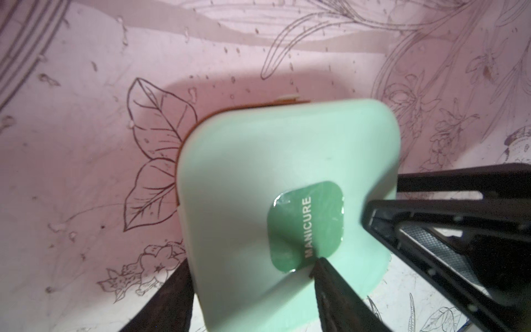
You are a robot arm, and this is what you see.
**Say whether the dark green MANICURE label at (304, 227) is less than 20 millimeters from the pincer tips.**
No

